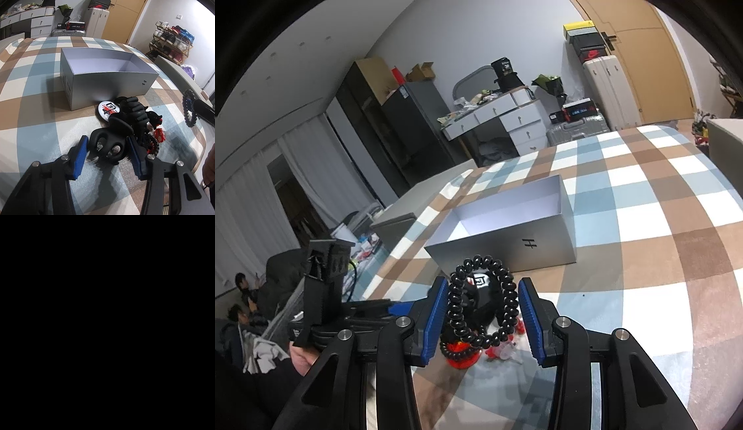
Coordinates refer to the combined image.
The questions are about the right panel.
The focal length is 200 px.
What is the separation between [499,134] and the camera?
2.09 m

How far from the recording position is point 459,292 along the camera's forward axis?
11.9 centimetres

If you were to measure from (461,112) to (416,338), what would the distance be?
2.04 m

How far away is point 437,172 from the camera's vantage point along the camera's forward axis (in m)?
2.28

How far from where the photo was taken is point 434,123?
74.86 inches

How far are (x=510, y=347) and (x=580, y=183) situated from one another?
0.29 m

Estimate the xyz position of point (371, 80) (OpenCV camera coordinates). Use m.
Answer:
(-1.423, -1.880, 1.747)

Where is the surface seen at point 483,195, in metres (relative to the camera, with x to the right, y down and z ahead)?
(-0.003, -0.085, 0.510)

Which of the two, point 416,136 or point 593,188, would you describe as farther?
point 416,136

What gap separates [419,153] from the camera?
85.39 inches

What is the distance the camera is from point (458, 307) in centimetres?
11.6

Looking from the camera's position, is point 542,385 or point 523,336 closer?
point 542,385

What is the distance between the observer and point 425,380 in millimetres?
161

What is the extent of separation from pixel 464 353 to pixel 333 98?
3714 mm

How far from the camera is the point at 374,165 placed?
2.65 meters

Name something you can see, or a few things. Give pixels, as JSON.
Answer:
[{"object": "black coil bracelet", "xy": [483, 301]}]

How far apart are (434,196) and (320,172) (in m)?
3.20

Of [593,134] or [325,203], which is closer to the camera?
[593,134]
